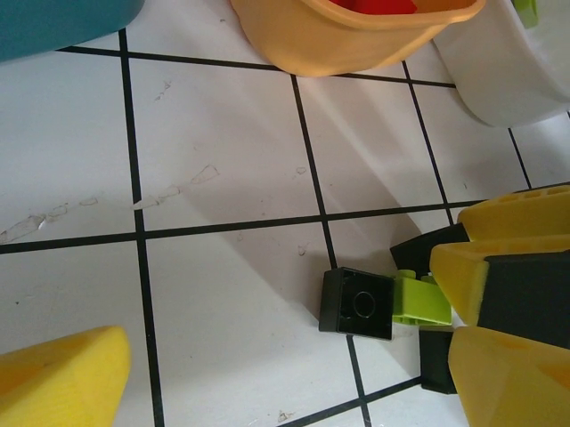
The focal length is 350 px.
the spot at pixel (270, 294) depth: 18.1 cm.
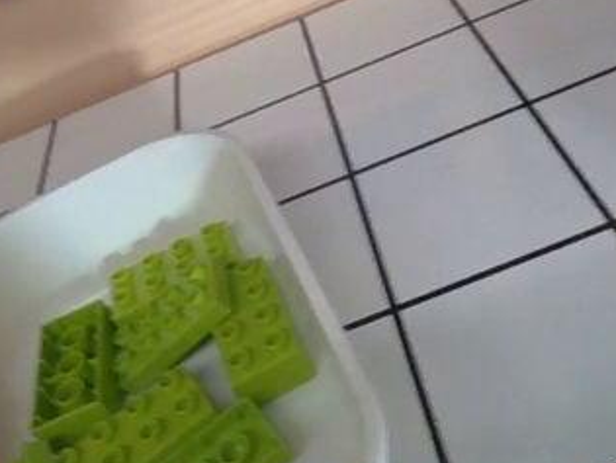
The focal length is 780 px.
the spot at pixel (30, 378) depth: 38.0 cm.
